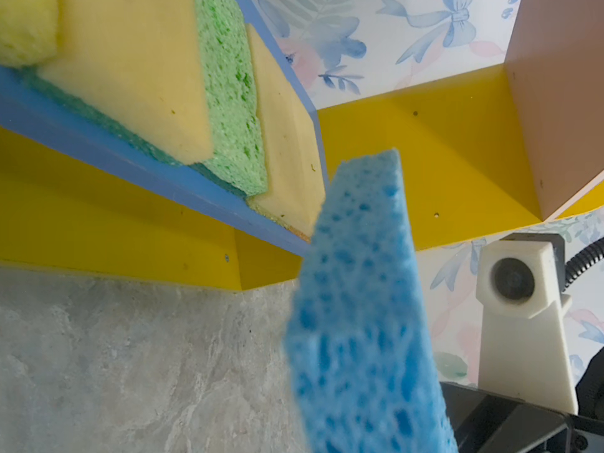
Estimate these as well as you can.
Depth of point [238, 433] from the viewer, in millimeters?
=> 494 mm
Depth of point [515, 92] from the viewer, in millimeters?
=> 475 mm
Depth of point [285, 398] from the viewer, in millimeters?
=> 636 mm
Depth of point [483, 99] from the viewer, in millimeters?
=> 500 mm
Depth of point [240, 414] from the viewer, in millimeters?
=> 509 mm
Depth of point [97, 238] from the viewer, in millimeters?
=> 355 mm
